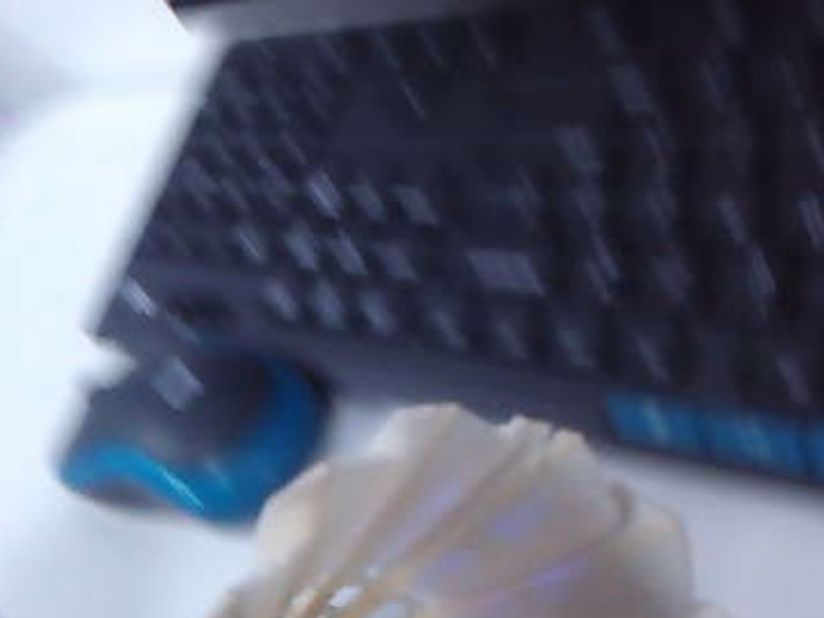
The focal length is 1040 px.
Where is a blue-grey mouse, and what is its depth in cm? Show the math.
Pixel: (202, 426)
Edges: (180, 506), (210, 347)
Size in the image = √((210 − 180)² + (506 − 347)²) = 162 px
True size ≈ 4.8 cm
Depth = focal length × true size ÷ size in the image = 1040 × 4.8 ÷ 162 = 30.8 cm
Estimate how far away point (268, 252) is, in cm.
35.0
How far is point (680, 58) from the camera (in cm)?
28.6
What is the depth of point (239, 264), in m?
0.36
